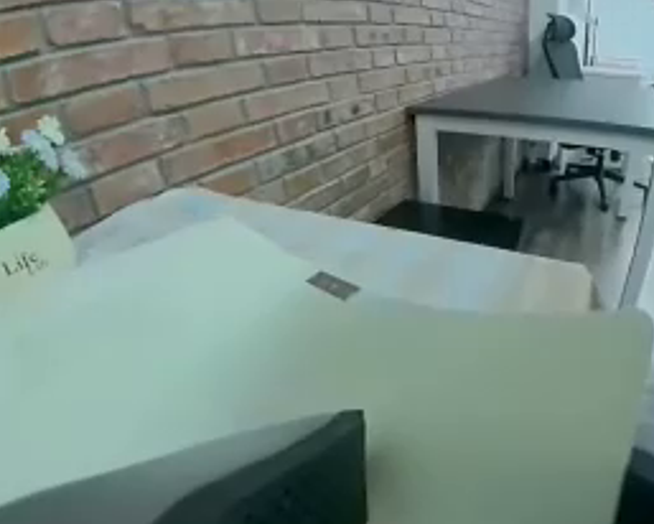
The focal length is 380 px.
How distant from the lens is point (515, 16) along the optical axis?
1.738 m

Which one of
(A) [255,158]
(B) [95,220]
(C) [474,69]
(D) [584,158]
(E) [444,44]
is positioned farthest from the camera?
(D) [584,158]

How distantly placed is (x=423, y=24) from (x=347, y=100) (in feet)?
1.530

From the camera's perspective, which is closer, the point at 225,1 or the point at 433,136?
the point at 225,1

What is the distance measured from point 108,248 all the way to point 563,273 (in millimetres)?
511

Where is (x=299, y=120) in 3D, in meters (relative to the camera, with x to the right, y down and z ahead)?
(-0.067, -0.294, 0.795)

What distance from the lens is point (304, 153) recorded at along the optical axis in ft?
2.716

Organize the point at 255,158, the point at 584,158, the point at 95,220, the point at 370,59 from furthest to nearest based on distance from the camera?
the point at 584,158, the point at 370,59, the point at 255,158, the point at 95,220

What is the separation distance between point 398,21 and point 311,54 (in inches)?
14.91

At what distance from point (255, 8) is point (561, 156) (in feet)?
7.694

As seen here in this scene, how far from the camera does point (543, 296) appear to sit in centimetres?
27.5

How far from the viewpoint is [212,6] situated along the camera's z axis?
0.579m

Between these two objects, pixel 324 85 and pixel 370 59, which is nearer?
pixel 324 85

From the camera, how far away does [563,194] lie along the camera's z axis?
2039 mm

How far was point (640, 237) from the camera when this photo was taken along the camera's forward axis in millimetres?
865

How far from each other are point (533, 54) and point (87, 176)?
254.8 centimetres

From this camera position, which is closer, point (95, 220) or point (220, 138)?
point (95, 220)

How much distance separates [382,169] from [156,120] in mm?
653

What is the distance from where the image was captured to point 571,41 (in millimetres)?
1835

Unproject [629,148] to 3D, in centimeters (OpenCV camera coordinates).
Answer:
(72.6, -27.8, 72.0)

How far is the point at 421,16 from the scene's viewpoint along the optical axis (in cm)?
103.8

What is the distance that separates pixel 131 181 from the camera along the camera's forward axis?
573 mm

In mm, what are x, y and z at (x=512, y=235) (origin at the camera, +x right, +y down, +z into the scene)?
(465, -65, 891)
